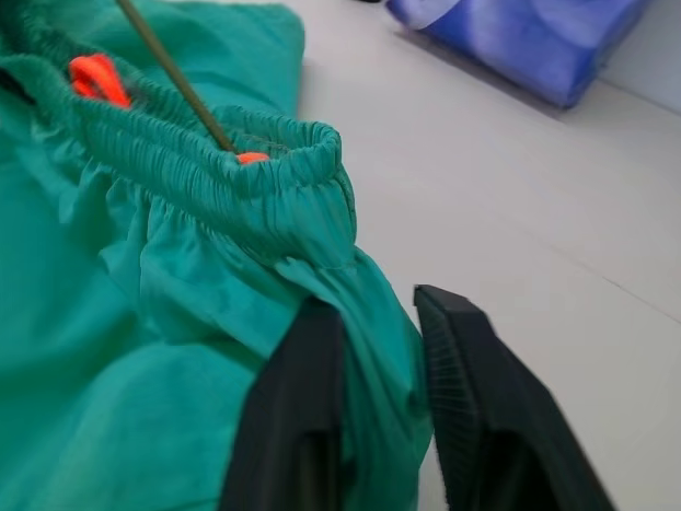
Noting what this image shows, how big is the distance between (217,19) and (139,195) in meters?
0.21

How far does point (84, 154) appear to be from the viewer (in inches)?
5.59

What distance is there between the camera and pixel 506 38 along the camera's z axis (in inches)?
17.86

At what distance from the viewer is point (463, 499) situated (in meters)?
0.07

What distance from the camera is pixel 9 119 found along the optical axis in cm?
17.9

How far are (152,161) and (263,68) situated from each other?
202mm

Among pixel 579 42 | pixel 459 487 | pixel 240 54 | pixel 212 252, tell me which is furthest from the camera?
pixel 579 42

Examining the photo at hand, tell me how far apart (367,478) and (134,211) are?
0.10 m

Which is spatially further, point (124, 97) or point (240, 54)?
point (240, 54)

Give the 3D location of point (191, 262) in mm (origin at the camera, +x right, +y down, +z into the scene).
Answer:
(-37, 2, 106)

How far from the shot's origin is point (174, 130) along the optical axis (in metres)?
0.11

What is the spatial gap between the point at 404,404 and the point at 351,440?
0.47 inches

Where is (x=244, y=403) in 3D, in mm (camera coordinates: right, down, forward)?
(-15, 23, 65)

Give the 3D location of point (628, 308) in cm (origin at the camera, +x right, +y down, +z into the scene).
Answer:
(19.3, 3.5, 28.8)

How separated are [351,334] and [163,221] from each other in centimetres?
6.3

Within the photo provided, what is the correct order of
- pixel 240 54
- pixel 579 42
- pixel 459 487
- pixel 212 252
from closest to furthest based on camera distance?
pixel 459 487 → pixel 212 252 → pixel 240 54 → pixel 579 42

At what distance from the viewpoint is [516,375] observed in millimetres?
68

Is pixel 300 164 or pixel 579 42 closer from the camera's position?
pixel 300 164

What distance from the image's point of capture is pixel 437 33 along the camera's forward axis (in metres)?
0.49

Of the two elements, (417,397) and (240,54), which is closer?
(417,397)

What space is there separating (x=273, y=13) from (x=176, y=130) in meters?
0.28

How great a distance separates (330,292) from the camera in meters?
0.09

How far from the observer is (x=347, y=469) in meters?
0.08
